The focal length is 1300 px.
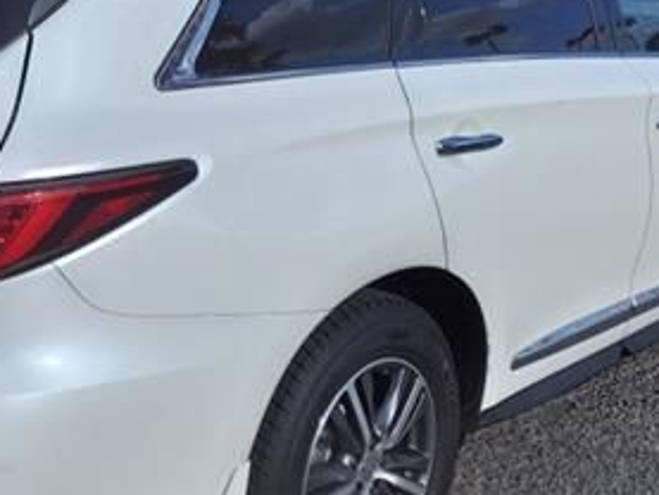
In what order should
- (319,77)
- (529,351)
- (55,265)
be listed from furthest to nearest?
(529,351)
(319,77)
(55,265)

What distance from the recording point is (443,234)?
9.85 ft

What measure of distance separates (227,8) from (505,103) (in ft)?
2.81

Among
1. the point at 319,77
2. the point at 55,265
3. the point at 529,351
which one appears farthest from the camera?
the point at 529,351

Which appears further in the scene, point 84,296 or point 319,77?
point 319,77

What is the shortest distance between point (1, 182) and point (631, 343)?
228cm

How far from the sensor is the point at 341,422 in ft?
9.67

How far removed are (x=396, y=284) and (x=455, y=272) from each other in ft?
0.55

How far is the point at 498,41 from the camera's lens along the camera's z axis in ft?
11.0

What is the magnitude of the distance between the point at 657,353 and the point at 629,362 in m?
0.16

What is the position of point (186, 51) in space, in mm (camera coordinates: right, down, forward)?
(-285, -392, 2570)

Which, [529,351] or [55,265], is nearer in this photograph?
[55,265]

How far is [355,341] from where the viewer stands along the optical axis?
2834mm

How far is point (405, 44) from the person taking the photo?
3.08 metres

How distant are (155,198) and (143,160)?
8cm

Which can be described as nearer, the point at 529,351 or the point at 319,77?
the point at 319,77

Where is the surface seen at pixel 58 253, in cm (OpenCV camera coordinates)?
(-49, 1, 233)

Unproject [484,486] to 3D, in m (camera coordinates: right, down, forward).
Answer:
(0.44, 0.68, 3.82)

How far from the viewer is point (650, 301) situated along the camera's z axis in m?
4.00

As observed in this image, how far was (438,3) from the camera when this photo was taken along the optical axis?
323cm

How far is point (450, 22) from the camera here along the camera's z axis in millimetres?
3245

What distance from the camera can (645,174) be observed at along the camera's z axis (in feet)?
12.5

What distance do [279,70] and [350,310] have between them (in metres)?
0.54
